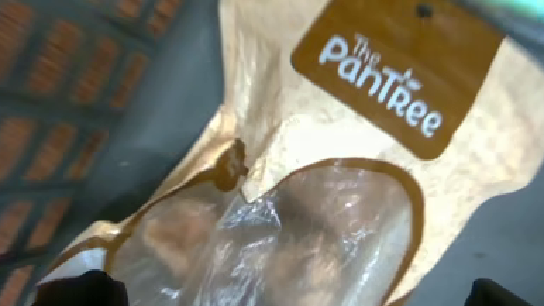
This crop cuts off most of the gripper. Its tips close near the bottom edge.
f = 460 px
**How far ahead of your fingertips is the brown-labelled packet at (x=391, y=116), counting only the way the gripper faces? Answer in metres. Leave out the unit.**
0.094

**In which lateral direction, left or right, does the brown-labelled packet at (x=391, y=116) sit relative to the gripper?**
right

